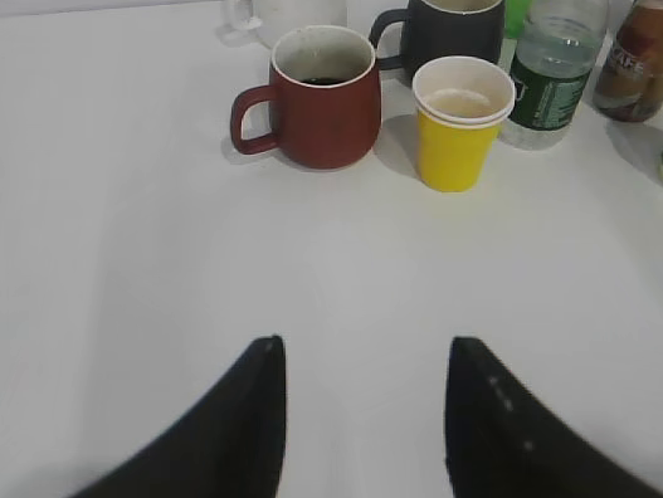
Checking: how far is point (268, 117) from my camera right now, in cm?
52.7

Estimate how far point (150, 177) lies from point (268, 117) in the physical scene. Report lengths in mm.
112

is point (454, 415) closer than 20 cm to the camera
yes

